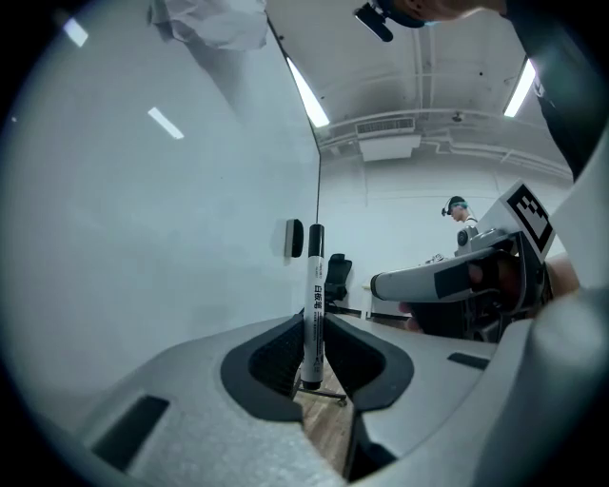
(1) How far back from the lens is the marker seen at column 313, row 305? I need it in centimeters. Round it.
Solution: Approximately 11 centimeters.
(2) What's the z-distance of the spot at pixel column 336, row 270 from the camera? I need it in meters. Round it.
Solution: Approximately 2.44 meters.
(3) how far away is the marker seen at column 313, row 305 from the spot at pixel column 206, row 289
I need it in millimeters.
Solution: Approximately 152 millimeters.
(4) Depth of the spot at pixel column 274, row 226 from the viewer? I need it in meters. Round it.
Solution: Approximately 0.35 meters.
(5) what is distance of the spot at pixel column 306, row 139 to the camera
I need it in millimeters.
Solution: Approximately 563 millimeters.
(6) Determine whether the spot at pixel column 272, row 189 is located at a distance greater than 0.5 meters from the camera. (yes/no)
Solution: No.
